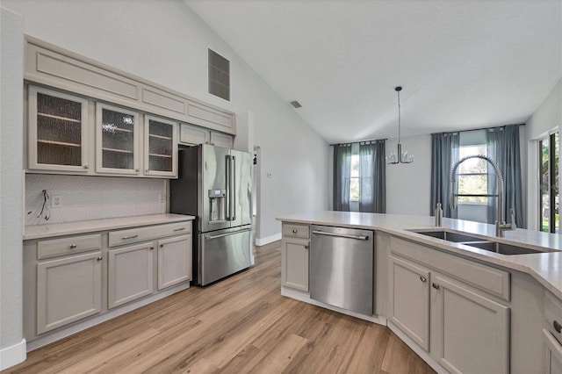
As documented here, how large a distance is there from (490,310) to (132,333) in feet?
8.29

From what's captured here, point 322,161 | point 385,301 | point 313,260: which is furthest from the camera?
point 322,161

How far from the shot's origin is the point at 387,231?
1982mm

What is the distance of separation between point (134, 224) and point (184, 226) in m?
0.59

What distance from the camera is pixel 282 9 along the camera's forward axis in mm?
3299

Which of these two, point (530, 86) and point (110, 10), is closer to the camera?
point (110, 10)

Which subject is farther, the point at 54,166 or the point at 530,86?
the point at 530,86

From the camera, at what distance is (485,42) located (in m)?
3.27

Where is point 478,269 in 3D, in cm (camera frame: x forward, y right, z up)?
(127, 103, -43)

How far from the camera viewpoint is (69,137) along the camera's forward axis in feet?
7.34

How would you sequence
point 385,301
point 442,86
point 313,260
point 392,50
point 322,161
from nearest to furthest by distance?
point 385,301, point 313,260, point 392,50, point 442,86, point 322,161

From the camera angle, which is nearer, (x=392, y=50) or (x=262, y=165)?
(x=392, y=50)

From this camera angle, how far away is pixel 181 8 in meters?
3.52

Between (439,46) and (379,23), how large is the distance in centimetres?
95

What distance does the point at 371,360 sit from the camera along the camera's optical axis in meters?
1.71

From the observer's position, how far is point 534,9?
274 cm

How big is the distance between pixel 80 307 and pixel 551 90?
6.95 meters

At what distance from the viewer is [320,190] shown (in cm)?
770

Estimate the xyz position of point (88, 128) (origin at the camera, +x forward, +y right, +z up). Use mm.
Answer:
(2357, -1864, 565)

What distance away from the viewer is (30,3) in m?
2.18

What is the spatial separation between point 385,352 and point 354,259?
2.33ft

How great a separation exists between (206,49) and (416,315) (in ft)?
14.3

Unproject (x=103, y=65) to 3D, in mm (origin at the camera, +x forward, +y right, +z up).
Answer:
(2471, -1802, 1233)
